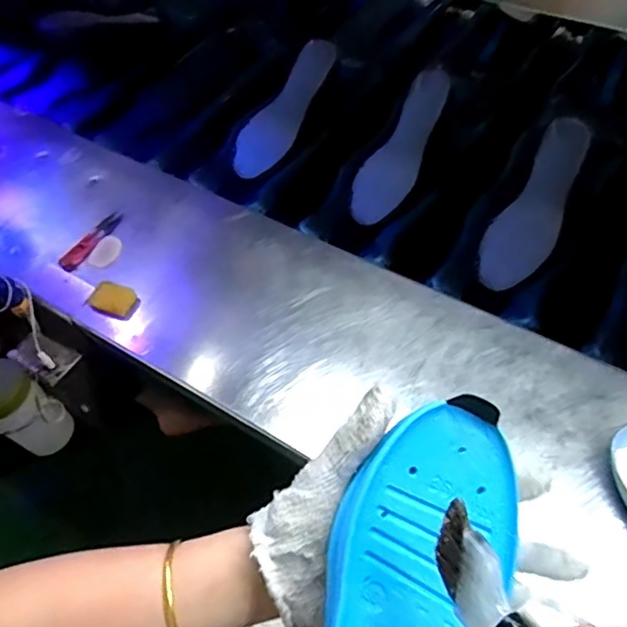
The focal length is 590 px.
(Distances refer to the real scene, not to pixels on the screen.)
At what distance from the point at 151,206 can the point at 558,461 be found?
1.889 ft

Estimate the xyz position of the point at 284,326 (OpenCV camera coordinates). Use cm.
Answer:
(-3.2, 1.5, 65.1)

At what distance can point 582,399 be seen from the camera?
571 mm

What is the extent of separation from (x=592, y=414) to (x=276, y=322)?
333 mm

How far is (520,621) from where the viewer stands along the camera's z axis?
0.801 ft

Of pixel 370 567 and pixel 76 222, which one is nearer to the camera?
pixel 370 567

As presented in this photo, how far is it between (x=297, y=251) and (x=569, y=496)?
389mm

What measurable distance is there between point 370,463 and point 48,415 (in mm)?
555

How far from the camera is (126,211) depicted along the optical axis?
78.4 centimetres

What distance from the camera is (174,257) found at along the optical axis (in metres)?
0.775

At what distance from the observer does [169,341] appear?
75.8 centimetres

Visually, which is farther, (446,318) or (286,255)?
(286,255)

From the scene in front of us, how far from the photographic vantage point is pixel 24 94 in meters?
1.064

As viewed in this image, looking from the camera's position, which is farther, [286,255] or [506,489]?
[286,255]

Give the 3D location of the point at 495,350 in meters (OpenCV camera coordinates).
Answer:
(0.189, 0.038, 0.611)

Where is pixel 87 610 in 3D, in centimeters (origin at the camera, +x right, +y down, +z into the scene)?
(-12.7, 16.6, 33.0)

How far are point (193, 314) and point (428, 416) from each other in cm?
49.8

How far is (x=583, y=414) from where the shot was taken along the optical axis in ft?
1.847

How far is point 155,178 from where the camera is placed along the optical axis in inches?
31.88

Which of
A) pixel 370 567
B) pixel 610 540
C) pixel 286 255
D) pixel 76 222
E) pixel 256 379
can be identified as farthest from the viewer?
pixel 76 222

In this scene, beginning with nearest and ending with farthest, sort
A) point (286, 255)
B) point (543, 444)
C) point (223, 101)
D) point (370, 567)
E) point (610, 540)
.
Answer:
point (370, 567)
point (610, 540)
point (543, 444)
point (286, 255)
point (223, 101)

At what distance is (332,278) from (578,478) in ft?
1.064

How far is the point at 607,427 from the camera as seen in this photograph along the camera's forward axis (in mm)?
552
